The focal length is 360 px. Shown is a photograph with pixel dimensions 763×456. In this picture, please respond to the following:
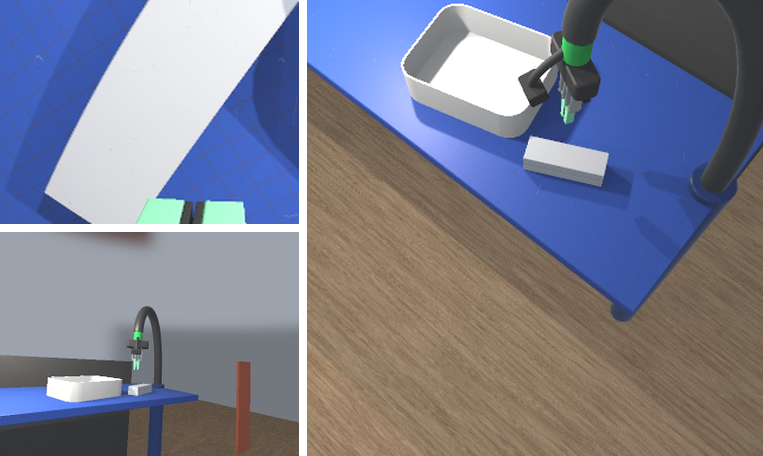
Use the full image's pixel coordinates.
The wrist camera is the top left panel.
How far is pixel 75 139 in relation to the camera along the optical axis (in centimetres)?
18.1

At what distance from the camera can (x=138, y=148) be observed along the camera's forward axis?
0.572 feet

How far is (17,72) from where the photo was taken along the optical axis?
0.734ft

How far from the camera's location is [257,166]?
0.206 metres

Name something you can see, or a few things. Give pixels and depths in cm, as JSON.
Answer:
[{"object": "block", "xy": [167, 83], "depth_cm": 16.1}]

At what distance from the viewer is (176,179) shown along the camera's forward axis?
22.1 centimetres
